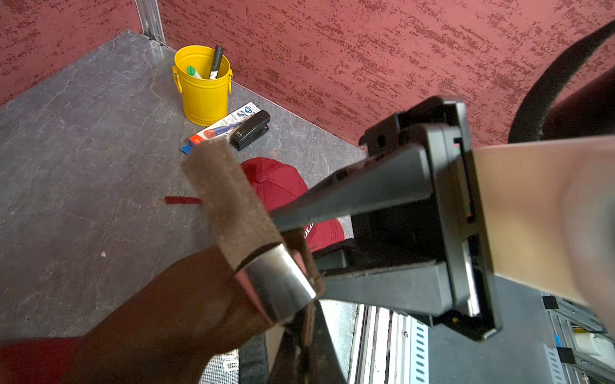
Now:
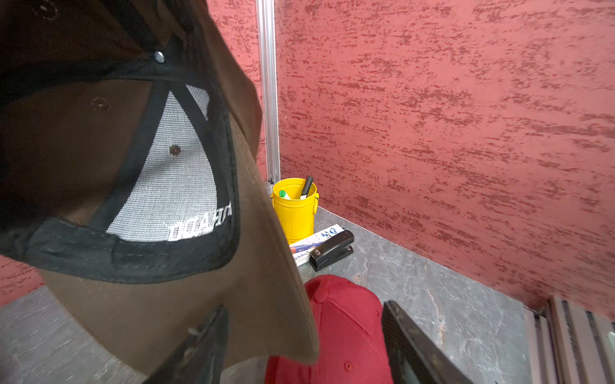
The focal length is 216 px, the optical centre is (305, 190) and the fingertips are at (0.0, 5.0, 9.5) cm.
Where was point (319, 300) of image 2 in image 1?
[260, 181]
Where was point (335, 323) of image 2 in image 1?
[273, 194]
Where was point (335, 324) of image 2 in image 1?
[273, 194]
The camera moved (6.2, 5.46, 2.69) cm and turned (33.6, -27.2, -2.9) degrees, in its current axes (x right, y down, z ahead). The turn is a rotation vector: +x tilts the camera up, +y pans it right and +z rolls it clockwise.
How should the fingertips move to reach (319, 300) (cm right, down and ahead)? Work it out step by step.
Same point in image 1: (260, 181)
Lens distortion: small
Without the rotation = (260, 181) rotated by (-33.6, 27.2, 2.9) degrees = (366, 325)
Shift in x = 366 - 319 = 47 px
Pixels from centre = 366 - 305 = 61 px
Depth = (focal length * move right - pixels from centre * move ahead) / shift = (216 * 6.2 - 61 * 2.69) / 47 = (1339.2 - 164.09) / 47 = 1175.11 / 47 = 25.0 cm
Right of the camera ≈ 1.7 cm
Down from the camera ≈ 12.0 cm
From the fingertips = (right, down, depth) - fingertips = (1.7, 12.0, 25.0) - (0.0, 5.0, 9.5) = (1.7, 7.0, 15.5) cm
Would closing now pinch that exact spot? no
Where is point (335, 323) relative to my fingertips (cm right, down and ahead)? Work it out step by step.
Same point in image 1: (273, 194)
Lens distortion: small
Without the rotation = (273, 194) rotated by (-33.6, 27.2, 2.9) degrees = (382, 347)
Shift in x = 382 - 335 = 47 px
Pixels from centre = 382 - 305 = 77 px
Depth = (focal length * move right - pixels from centre * move ahead) / shift = (216 * 6.2 - 77 * 2.69) / 47 = (1339.2 - 207.13) / 47 = 1132.07 / 47 = 24.1 cm
Right of the camera ≈ 3.4 cm
Down from the camera ≈ 14.0 cm
From the fingertips = (right, down, depth) - fingertips = (3.4, 14.0, 24.1) - (0.0, 5.0, 9.5) = (3.4, 9.0, 14.6) cm
Would closing now pinch that exact spot? no
